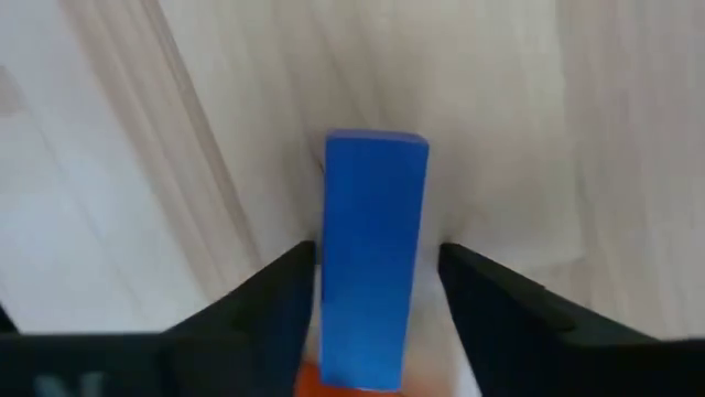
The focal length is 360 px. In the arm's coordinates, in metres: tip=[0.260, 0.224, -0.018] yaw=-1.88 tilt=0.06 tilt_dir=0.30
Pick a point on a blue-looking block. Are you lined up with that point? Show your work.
Blue-looking block: at (375, 189)
Going straight down, the gripper lands at: (385, 256)
Offset right in the image ≈ -0.004 m
Offset up in the image ≈ 0.026 m
Image right, in the arm's axes = (cos(yaw), sin(yaw)) = (cos(-1.88), sin(-1.88)) = (-0.304, -0.953)
Image up, in the arm's axes = (-sin(yaw), cos(yaw)) = (0.953, -0.304)
Move = offset right × image right + offset up × image up = -0.004 × (-0.304, -0.953) + 0.026 × (0.953, -0.304) = (0.026, -0.004) m
Goal = tip + move = (0.260, 0.224) + (0.026, -0.004) = (0.286, 0.220) m
Distance to move = √(0.026² + (-0.004)²) = 0.026 m
Lined up (within 0.02 m)? 0.026 ≥ 0.02, so no
